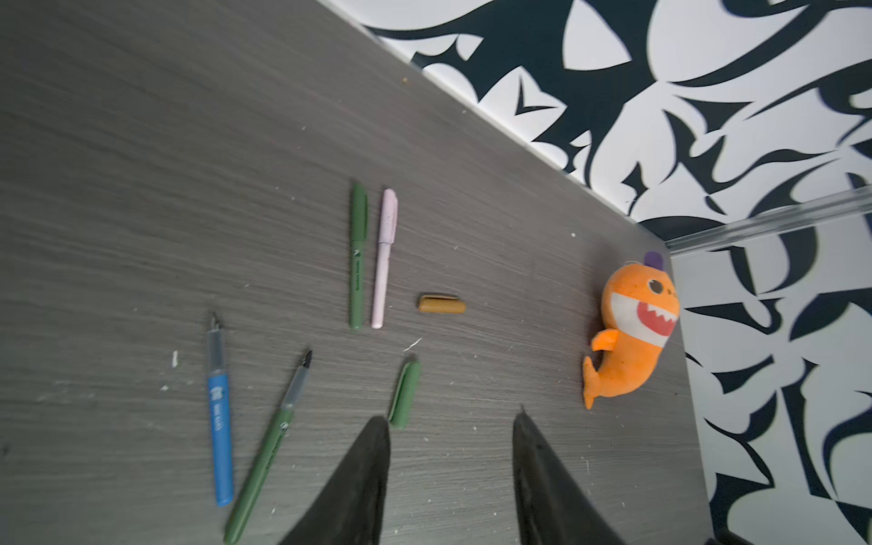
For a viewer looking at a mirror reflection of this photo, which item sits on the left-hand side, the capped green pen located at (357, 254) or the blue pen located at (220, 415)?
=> the capped green pen
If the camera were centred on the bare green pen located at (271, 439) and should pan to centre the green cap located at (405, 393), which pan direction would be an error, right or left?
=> left
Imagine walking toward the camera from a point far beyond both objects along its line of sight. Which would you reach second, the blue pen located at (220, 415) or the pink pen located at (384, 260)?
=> the blue pen
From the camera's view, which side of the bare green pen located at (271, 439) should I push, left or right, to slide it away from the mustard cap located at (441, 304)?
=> right
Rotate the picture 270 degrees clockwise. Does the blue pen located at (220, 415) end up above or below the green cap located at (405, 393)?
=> below
